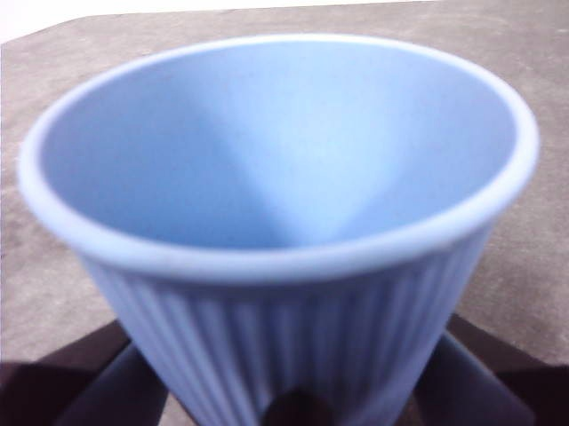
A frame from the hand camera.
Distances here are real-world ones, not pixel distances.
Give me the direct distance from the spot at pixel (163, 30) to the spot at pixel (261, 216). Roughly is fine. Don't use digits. sixty centimetres
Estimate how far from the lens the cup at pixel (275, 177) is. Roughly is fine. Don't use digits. eleven centimetres
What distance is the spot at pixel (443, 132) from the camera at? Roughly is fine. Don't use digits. eight centimetres
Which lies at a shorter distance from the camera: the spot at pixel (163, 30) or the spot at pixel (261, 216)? the spot at pixel (261, 216)
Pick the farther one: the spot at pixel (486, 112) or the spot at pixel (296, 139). the spot at pixel (296, 139)
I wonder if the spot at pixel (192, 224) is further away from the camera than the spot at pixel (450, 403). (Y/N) Y
